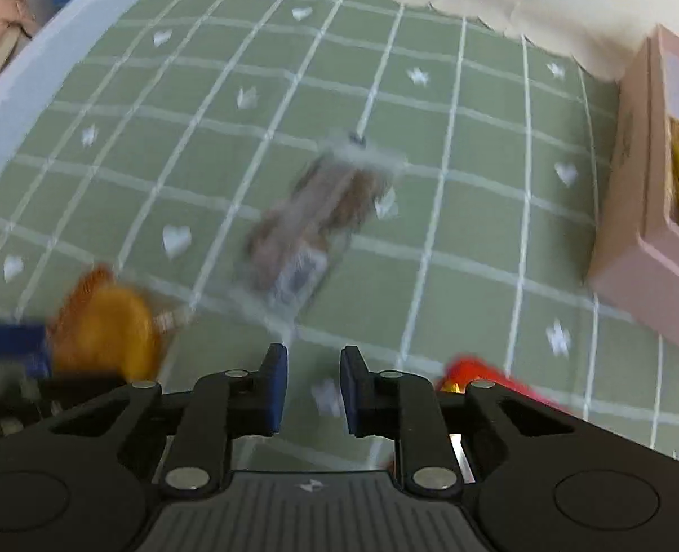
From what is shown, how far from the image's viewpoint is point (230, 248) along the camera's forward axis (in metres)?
0.195

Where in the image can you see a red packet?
(470, 374)

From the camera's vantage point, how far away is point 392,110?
22.8cm

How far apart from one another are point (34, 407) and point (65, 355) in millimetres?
54

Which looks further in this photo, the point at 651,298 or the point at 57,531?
the point at 651,298

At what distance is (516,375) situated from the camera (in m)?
0.172

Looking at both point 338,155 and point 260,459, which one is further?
point 338,155

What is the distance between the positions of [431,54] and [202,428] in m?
0.267

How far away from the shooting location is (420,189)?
0.678 feet

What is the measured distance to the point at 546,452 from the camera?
0.200ft

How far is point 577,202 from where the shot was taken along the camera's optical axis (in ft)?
0.677

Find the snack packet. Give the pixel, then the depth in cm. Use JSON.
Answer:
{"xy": [307, 235], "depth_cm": 19.8}

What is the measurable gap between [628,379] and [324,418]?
15.3cm

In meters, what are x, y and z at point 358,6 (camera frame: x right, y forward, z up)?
(0.018, 0.271, 0.205)

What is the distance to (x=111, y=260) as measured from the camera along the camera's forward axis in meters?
0.190

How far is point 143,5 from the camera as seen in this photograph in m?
0.283

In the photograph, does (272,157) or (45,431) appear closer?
(45,431)

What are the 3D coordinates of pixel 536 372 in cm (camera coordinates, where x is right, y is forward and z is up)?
(9.0, 17.3, -4.5)

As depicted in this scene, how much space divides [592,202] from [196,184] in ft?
0.730
